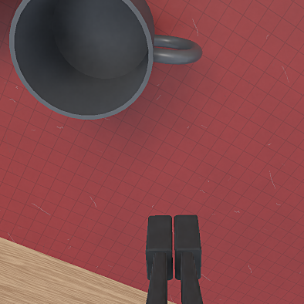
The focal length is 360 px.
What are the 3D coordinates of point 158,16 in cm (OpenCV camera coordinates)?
(0.6, -11.6, 30.2)

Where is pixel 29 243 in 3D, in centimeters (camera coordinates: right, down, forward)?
(-14.1, 10.5, 42.2)

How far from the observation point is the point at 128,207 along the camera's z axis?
0.397m

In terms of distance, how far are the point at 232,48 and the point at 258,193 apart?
163 mm

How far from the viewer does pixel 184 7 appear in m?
0.298

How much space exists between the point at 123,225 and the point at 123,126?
122mm

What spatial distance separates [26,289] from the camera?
1464mm

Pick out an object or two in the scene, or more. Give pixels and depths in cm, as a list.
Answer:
- mug (89, 45): 31.1 cm

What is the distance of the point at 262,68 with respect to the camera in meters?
0.321

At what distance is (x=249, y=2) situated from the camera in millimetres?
295

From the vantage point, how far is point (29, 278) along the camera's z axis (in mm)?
1436

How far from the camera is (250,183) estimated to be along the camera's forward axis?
38.0 cm

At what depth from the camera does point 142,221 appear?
405 millimetres
